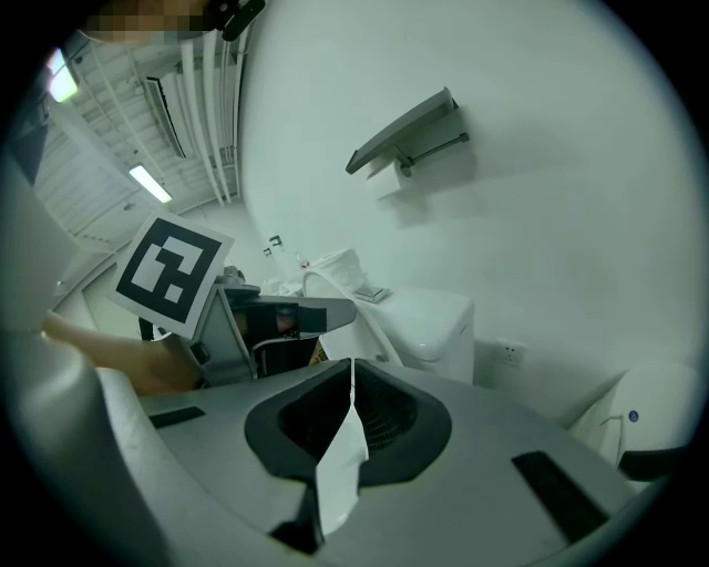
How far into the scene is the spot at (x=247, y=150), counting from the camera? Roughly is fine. 133 cm
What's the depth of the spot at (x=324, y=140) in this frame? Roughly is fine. 51 cm
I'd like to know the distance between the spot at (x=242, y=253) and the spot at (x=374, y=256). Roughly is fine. 348 cm
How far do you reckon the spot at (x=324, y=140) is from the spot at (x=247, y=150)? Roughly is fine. 157 cm
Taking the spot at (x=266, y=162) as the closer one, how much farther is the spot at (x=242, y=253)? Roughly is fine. 202 cm
